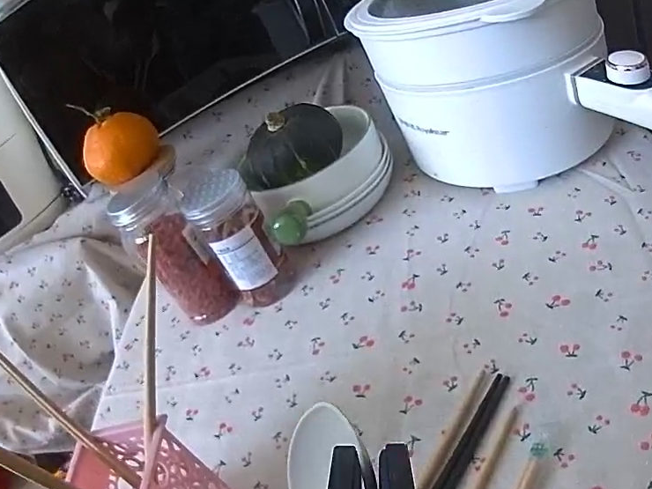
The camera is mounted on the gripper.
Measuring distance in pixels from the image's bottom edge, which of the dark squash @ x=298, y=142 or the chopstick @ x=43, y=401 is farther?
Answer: the dark squash
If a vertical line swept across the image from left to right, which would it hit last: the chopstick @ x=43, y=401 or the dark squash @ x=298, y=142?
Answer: the dark squash
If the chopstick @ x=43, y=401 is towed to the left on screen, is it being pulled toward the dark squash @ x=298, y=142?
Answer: no
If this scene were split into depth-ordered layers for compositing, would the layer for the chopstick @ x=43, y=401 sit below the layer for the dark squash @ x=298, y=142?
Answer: no
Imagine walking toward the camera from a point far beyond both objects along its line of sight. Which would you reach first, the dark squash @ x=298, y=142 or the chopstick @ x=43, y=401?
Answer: the dark squash
